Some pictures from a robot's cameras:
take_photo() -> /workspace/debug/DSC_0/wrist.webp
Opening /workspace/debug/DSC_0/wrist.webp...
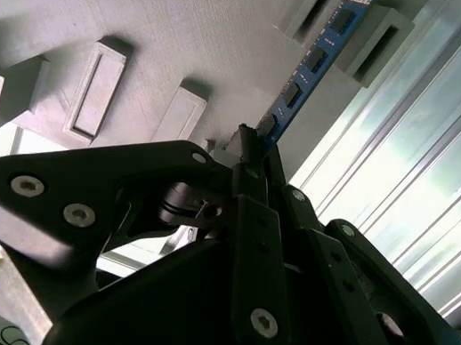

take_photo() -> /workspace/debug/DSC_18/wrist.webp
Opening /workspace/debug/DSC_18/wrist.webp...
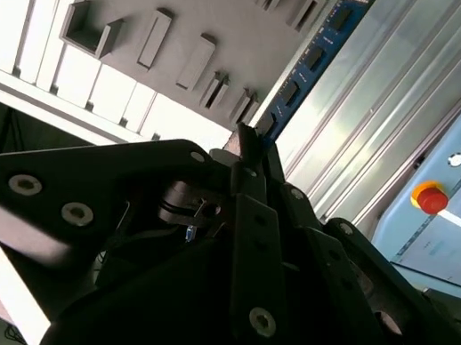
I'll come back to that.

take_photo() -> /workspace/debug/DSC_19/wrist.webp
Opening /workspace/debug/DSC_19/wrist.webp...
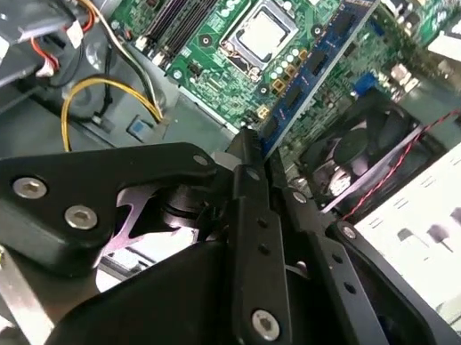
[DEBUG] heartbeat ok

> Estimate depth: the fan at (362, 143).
10.9 inches
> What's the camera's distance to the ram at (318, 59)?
5.7 inches
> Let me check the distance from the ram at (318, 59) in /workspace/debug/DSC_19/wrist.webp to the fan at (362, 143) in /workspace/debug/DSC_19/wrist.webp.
5.8 inches
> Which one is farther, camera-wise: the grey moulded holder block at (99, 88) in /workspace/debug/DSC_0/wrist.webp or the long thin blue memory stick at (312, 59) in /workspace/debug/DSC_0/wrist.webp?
The grey moulded holder block
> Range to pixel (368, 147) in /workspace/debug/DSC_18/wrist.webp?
16.2 inches
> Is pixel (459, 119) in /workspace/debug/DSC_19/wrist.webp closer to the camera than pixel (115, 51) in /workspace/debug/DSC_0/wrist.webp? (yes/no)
No
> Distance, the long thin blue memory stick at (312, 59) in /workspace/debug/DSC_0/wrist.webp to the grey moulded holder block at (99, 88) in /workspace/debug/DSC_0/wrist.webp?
4.4 inches
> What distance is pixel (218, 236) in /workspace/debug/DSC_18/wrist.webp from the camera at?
3.7 inches
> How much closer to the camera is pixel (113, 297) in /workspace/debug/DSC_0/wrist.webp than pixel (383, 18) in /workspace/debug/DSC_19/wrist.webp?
8.4 inches
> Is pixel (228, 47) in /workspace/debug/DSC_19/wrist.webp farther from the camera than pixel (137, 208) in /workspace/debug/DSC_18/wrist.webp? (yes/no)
Yes
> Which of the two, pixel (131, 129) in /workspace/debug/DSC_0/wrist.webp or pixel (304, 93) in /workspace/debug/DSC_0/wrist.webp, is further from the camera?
Pixel (131, 129) in /workspace/debug/DSC_0/wrist.webp
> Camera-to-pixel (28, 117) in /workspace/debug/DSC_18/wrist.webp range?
47.6 inches
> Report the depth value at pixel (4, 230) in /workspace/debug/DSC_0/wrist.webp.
2.7 inches
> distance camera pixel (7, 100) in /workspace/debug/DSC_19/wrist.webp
11.3 inches
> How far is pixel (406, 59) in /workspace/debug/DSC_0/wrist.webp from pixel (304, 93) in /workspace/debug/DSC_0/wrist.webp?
3.7 inches
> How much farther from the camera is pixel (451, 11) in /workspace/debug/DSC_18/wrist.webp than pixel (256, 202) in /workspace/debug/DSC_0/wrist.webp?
9.5 inches
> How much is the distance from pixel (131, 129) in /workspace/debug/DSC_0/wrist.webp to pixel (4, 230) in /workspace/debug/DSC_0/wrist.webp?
5.9 inches
